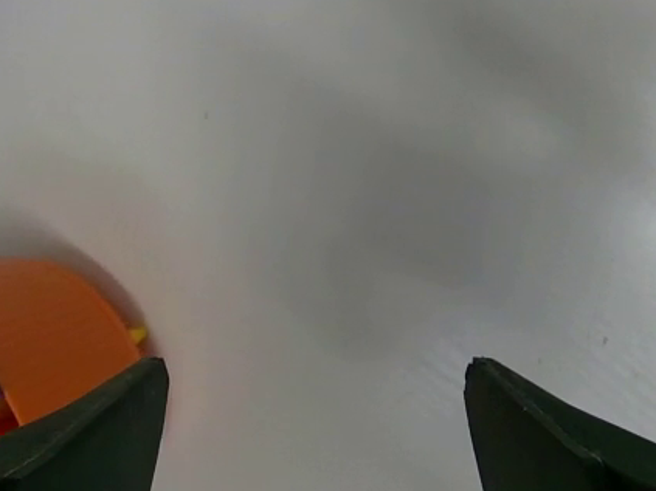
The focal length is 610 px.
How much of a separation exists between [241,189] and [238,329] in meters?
0.070

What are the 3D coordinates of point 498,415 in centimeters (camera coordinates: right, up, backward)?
(3.4, -3.4, -12.1)

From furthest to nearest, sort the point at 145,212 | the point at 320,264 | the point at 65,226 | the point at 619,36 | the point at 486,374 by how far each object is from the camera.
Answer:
the point at 65,226 > the point at 145,212 > the point at 320,264 > the point at 619,36 > the point at 486,374

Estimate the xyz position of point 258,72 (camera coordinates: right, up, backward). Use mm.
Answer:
(-31, 76, -273)

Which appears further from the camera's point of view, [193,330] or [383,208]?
[193,330]

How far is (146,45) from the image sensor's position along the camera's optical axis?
292 millimetres

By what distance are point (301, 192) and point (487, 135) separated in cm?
8.4

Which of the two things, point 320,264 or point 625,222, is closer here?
point 625,222

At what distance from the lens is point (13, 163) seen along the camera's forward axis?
1.113 feet

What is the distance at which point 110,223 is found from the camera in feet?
1.053

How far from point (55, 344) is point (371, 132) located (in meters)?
0.169

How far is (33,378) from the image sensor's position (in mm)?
253

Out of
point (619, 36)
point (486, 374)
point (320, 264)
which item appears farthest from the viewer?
point (320, 264)

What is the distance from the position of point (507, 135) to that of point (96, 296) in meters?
0.216

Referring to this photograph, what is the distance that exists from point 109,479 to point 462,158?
0.606ft

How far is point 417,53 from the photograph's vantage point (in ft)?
0.805

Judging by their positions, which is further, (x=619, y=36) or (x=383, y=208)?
(x=383, y=208)

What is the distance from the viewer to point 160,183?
30.4 centimetres

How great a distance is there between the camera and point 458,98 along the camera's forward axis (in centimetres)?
24.3

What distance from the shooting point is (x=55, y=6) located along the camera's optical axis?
30.7cm

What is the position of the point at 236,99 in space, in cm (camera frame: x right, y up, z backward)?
(-4.1, 6.5, -27.9)

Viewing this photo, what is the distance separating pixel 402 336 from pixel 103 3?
0.212 m

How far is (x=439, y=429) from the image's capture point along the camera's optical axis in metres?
0.272
